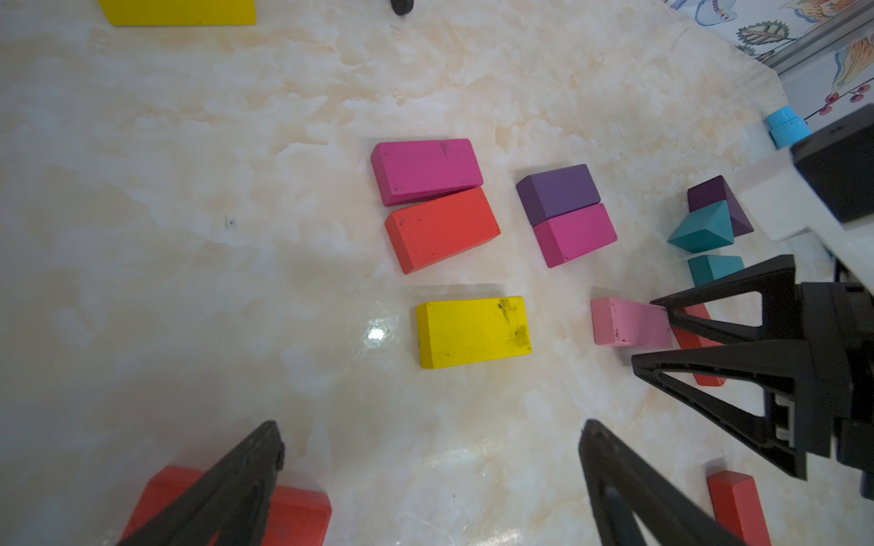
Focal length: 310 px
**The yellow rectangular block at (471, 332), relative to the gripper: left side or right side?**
right

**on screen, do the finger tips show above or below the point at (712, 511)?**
above

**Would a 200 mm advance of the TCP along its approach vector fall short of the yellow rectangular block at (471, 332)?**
no

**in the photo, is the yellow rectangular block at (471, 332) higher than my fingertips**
yes

